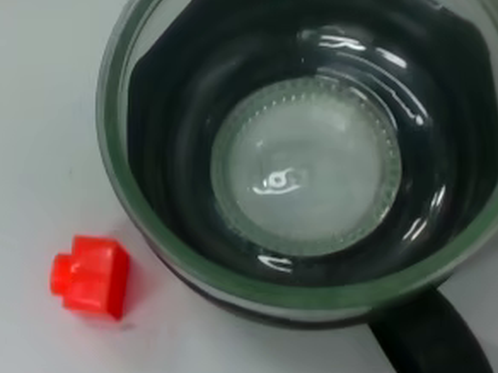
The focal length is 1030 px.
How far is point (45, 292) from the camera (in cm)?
23.1
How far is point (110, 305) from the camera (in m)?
0.218
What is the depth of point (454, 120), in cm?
20.4
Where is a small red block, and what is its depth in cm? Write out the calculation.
Pixel: (89, 276)
Edges: (83, 312), (95, 237)
Apparent size = sqrt((95 - 83)^2 + (312 - 237)^2) = 76 px
Physical size ≈ 1.6 cm
Depth = focal length * physical size / apparent size = 1030 * 1.6 / 76 = 21.7 cm
